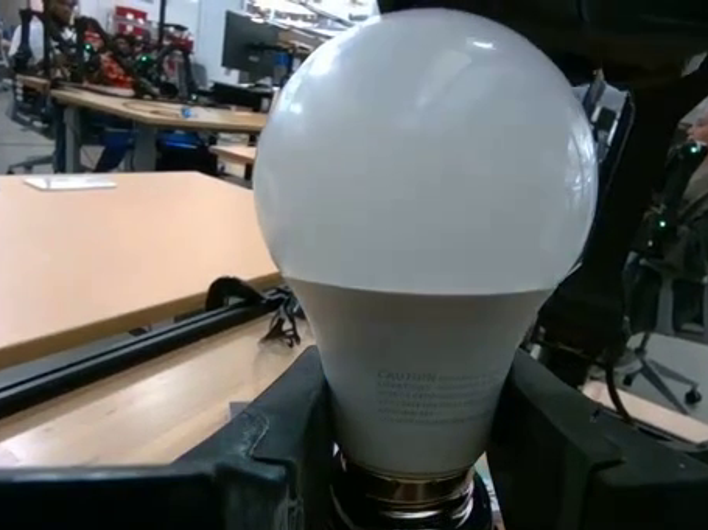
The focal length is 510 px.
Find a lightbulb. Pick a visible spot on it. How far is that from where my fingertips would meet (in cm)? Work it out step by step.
Where the fingertips would meet: pixel (415, 371), depth ≈ 11.0 cm
Lightbulb: pixel (424, 233), depth ≈ 6.9 cm
Forward = object depth - fingertip depth = 6.9 - 11.0 = -4.1 cm
Right of the fingertips ≈ -0.3 cm
Down from the fingertips ≈ -2.6 cm
Straight-line distance = √(forward² + right² + down²) = √((-4.1)² + (-0.3)² + (-2.6)²) = 4.9 cm
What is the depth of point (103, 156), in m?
3.393
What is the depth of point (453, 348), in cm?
7.5
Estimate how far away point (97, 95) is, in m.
2.711
